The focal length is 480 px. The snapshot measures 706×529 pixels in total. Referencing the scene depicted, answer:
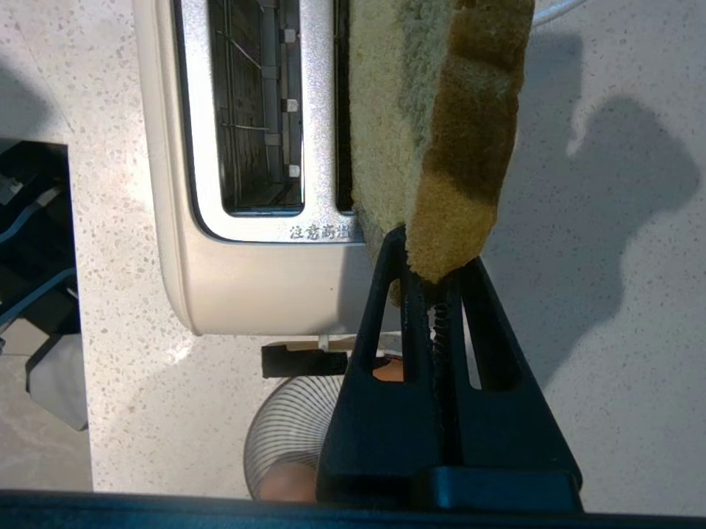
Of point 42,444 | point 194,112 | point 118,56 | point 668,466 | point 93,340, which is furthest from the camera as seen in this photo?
point 42,444

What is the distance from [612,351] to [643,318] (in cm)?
3.6

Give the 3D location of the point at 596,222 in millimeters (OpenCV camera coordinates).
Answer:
(187, -32, 353)

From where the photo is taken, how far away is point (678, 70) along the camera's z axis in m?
0.327

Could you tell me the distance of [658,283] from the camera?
1.211 ft

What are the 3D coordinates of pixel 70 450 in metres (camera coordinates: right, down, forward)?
(-0.687, 0.453, 1.193)

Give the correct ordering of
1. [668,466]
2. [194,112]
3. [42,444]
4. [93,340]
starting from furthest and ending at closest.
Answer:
[42,444]
[668,466]
[93,340]
[194,112]

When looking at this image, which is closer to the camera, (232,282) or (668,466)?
(232,282)

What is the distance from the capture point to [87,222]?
0.330 metres

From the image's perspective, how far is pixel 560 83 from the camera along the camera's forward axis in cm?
32.5

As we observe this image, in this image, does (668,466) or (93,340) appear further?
(668,466)

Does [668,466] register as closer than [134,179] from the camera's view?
No

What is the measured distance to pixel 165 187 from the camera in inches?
6.51

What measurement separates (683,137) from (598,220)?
0.086 meters

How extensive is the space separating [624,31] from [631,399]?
0.294 metres

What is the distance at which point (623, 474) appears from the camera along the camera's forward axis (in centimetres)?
41.8

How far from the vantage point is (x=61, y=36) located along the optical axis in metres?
0.299

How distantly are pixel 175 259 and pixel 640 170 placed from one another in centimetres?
33.5

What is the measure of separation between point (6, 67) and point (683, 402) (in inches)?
22.32

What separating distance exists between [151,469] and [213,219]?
11.85 inches

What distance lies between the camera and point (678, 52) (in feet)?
1.063

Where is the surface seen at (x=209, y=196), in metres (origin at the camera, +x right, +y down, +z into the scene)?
(-0.049, -0.023, 0.167)

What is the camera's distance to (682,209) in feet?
1.161
